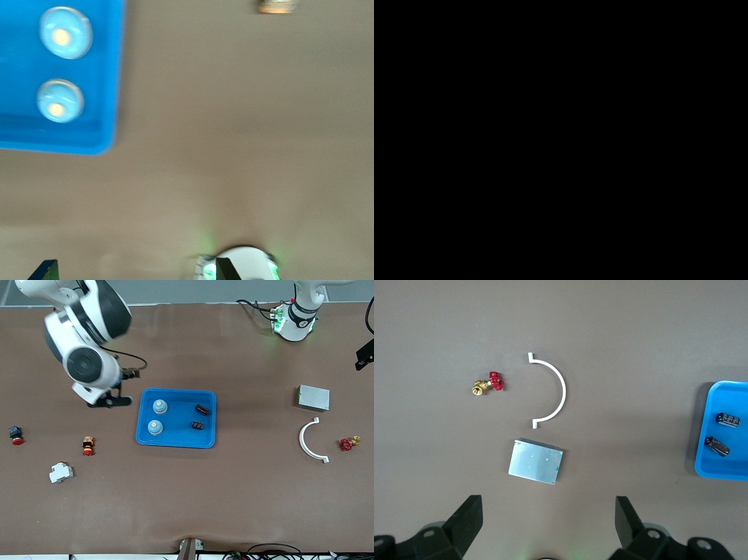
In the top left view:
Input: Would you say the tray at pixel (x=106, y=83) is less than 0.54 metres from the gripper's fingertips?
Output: Yes.
